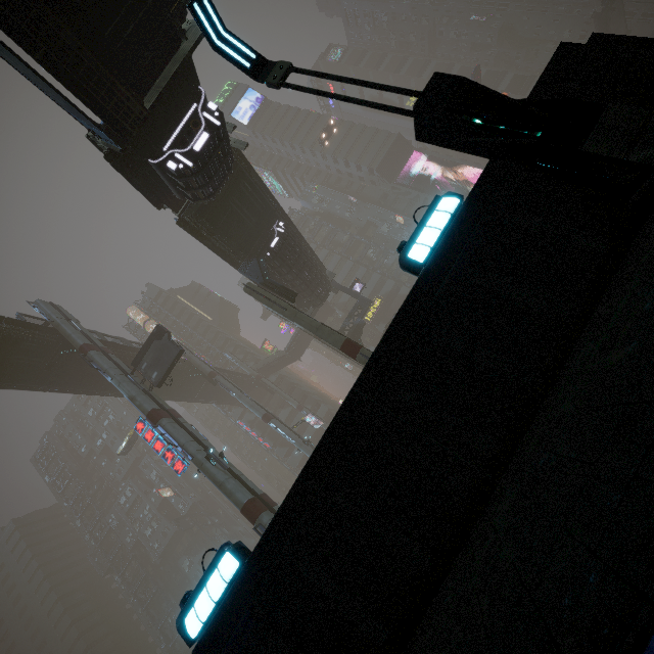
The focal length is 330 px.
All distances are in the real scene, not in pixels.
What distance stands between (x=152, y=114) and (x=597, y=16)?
69250 mm

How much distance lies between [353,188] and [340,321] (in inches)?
1219

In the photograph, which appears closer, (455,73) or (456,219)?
(456,219)

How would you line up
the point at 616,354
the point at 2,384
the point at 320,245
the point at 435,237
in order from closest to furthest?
the point at 616,354 → the point at 435,237 → the point at 2,384 → the point at 320,245

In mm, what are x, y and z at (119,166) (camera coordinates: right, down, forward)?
(-7979, -6175, 12547)

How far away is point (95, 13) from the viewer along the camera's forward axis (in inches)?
371

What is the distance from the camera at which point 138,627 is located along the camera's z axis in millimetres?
72688

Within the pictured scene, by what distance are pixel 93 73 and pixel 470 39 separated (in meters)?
100

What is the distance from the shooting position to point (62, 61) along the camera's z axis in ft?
29.3

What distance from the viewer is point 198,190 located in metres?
15.3

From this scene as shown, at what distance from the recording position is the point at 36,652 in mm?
66625

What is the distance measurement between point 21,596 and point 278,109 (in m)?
123

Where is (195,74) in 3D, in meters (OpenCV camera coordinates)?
(-5.30, -10.20, 13.19)

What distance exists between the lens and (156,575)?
6138 centimetres

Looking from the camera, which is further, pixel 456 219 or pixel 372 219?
pixel 372 219

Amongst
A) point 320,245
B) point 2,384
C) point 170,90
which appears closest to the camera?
point 170,90

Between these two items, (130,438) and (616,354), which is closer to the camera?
(616,354)

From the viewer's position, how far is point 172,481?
209 ft

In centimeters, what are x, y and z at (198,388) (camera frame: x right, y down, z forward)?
(-1784, 860, 4550)

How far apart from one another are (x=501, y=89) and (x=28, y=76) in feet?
291

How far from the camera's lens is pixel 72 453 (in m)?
77.2

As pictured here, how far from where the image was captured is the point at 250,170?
2116 cm

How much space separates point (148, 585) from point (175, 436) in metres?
63.2
